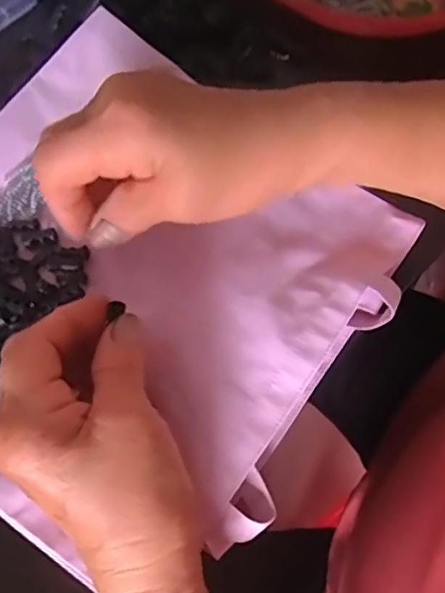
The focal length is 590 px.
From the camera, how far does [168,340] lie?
1.024ft

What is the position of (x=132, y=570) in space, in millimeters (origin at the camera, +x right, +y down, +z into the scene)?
(-35, 110, 239)

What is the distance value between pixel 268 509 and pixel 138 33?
293 mm

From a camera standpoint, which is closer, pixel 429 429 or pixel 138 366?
pixel 138 366

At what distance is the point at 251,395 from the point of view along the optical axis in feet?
0.98

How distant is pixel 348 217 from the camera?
0.34 m

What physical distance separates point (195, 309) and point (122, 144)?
9.7 centimetres

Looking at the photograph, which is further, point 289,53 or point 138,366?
point 289,53

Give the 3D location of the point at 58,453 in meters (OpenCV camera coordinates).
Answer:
(-0.062, 0.061, 0.236)

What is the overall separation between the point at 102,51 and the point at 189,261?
15.2 cm

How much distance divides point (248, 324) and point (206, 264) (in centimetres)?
4.1

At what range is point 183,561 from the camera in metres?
0.24

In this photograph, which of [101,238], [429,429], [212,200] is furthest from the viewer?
[429,429]

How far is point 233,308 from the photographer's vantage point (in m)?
0.31

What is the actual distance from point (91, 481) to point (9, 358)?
0.221 ft

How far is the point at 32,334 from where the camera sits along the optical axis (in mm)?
274

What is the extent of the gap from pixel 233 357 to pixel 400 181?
0.12 m

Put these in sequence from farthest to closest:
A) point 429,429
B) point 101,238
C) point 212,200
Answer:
point 429,429, point 101,238, point 212,200

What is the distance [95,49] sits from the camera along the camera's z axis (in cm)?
37.8

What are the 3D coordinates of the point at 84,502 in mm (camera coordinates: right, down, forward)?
(-53, 82, 239)

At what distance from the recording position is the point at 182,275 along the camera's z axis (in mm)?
319

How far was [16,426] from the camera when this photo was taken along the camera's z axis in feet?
0.78
